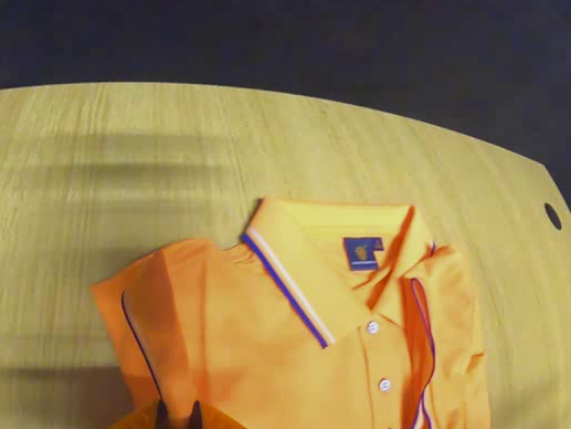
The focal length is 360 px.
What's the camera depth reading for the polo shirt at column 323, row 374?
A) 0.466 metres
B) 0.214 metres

B

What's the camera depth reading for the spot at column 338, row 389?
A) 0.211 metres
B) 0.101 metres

A

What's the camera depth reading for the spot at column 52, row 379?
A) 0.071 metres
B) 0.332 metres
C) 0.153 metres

C

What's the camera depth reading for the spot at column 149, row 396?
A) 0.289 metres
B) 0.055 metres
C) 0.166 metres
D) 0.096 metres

C

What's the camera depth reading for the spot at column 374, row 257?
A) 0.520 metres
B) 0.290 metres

B

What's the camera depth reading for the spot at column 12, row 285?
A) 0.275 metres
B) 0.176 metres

B

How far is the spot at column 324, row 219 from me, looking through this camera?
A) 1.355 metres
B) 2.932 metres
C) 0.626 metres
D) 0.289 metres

D

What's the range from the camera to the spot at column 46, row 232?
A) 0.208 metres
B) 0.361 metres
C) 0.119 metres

A

